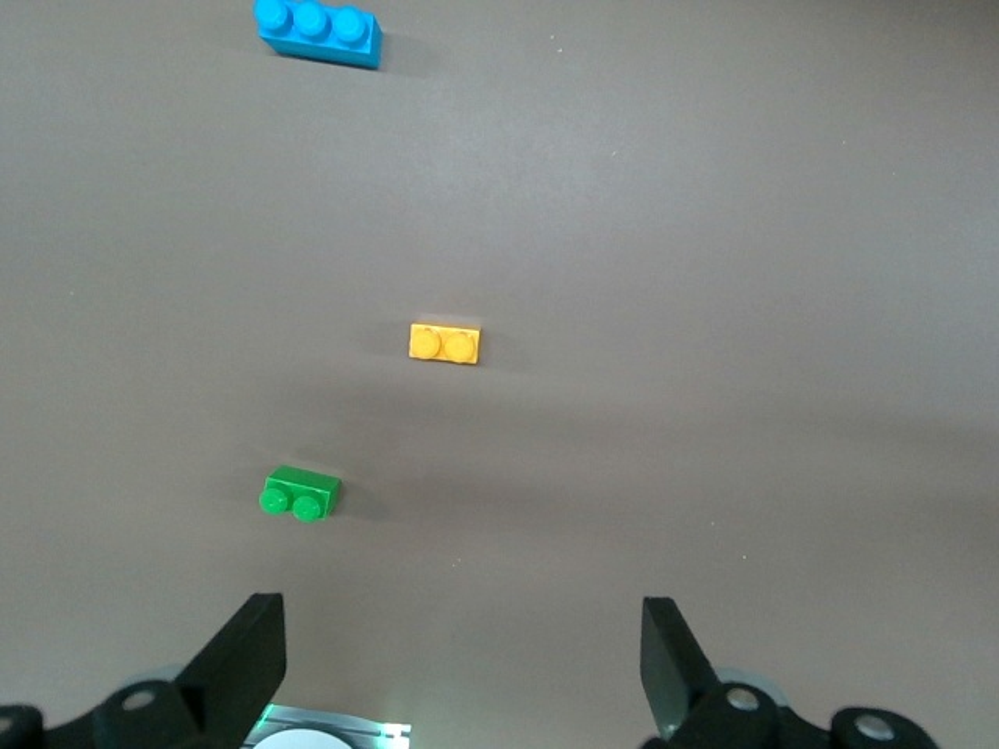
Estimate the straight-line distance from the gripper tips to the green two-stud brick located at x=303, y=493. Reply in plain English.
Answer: Looks like 44.8 centimetres.
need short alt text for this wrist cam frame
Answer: Three toy bricks spread out on a plain surface in front of an open robot gripper.
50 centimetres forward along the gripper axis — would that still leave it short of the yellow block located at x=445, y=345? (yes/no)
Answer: No.
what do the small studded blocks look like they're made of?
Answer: shiny hard plastic
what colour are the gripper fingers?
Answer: The gripper fingers are black.
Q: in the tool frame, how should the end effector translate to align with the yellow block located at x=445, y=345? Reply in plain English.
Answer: Roughly 4.3 centimetres left and 6.1 centimetres up.
